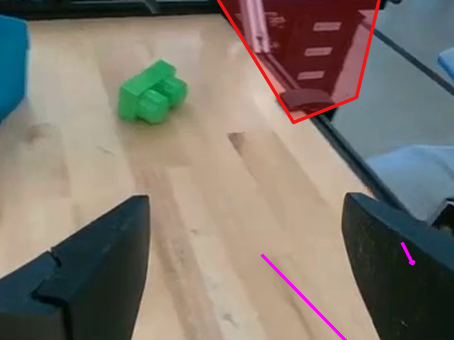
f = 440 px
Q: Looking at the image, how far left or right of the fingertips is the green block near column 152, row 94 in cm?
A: 5.5 to the left
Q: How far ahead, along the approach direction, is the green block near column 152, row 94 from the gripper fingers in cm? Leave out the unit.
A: 27.6
